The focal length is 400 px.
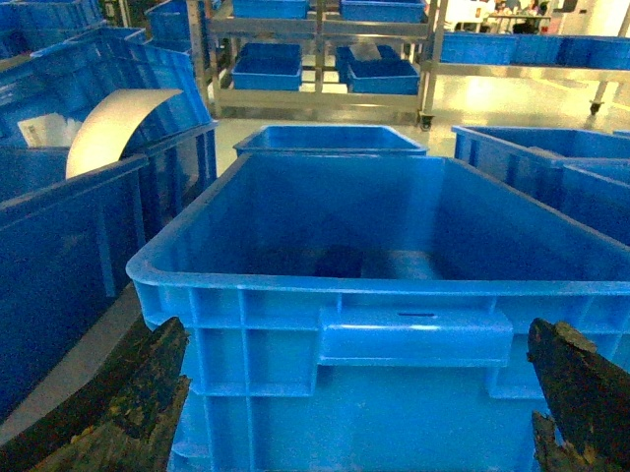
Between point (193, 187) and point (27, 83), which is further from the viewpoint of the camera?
point (193, 187)

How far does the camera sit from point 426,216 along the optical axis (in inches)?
24.56

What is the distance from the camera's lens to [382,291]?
20.2 centimetres

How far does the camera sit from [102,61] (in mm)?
578

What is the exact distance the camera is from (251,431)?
0.800 ft

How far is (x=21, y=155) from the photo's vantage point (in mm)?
564

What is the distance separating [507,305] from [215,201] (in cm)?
25.9

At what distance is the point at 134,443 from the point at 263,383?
0.167 meters

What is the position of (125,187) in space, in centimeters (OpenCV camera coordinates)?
(-26.2, -7.6, 52.1)

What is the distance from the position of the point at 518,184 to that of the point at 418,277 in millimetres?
287

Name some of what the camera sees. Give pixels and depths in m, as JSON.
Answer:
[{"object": "curled white sheet", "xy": [114, 122], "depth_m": 0.528}]

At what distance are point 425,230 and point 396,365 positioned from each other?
1.468 feet

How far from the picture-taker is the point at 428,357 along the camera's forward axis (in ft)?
0.683

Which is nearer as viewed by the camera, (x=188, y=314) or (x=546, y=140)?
(x=188, y=314)

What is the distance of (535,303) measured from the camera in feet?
0.705

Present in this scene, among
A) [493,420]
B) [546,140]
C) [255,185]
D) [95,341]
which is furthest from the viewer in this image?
[546,140]

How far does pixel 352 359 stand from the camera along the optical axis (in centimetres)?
20.7

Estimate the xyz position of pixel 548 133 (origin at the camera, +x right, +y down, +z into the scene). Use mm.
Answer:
(578, -289, 1020)
